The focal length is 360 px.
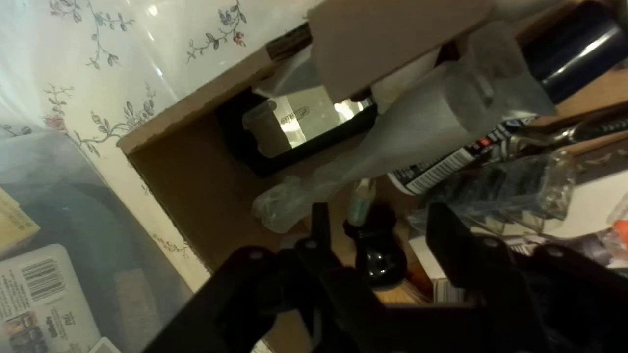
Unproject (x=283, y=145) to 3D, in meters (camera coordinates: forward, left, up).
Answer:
(0.240, 0.022, 0.022)

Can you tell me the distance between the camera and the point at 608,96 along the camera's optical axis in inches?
7.06

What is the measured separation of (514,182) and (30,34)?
0.348 metres

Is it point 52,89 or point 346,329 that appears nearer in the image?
point 346,329

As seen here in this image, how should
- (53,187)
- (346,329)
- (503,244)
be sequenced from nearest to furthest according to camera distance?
(346,329) → (503,244) → (53,187)

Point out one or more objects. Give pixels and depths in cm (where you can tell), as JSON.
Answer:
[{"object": "glossy black handle", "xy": [380, 264], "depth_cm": 23.1}, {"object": "dark blue cylinder", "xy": [573, 51], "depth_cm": 15.5}, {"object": "plastic bag", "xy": [417, 123], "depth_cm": 15.9}, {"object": "clear blister tray", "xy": [515, 186]}]

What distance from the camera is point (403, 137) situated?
164 millimetres

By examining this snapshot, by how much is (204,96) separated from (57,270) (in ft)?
0.663

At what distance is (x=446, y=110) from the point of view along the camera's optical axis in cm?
15.2

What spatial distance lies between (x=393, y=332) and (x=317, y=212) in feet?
0.265

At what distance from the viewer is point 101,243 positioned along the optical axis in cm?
29.6

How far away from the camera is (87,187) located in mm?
308

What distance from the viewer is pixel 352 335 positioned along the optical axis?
77mm

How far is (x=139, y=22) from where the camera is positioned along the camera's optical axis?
0.247 meters

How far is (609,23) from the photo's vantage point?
0.152m

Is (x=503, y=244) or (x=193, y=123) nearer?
(x=503, y=244)

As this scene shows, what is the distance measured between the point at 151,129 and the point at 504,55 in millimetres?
159

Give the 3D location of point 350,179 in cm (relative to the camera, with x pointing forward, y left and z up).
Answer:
(18.2, -1.7, 0.0)
